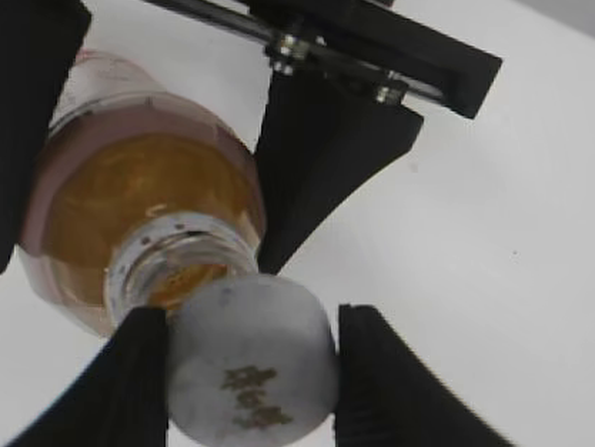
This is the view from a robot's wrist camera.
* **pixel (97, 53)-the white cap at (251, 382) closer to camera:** white cap at (251, 382)
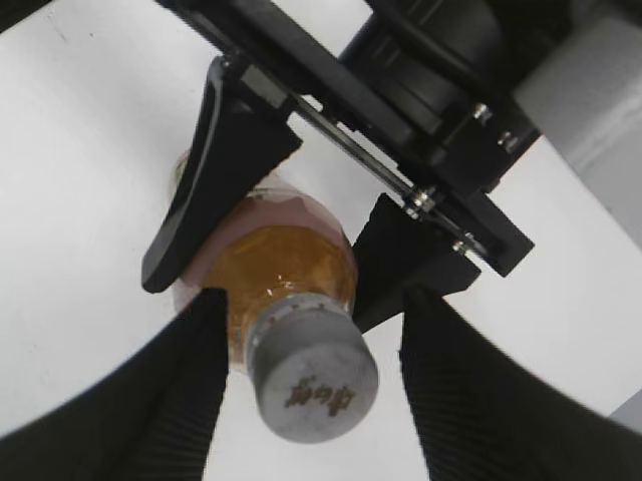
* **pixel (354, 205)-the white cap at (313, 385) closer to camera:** white cap at (313, 385)
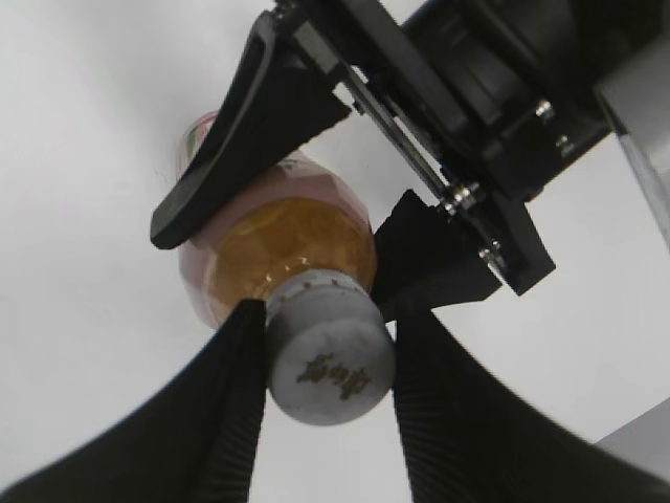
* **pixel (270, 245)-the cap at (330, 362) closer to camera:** cap at (330, 362)
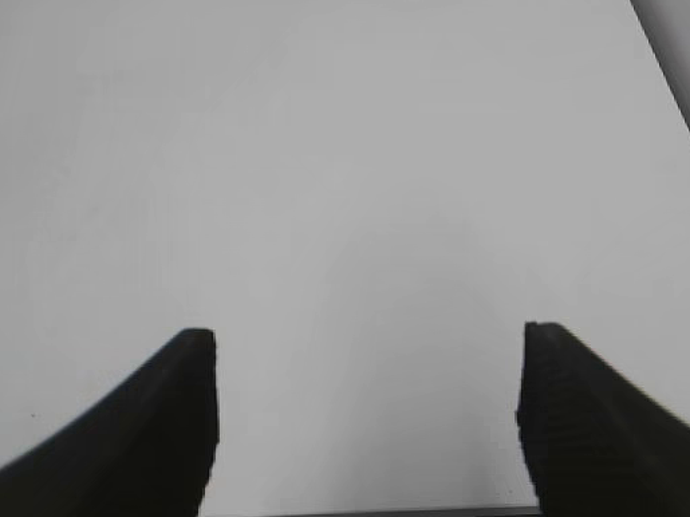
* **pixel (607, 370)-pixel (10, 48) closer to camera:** pixel (607, 370)
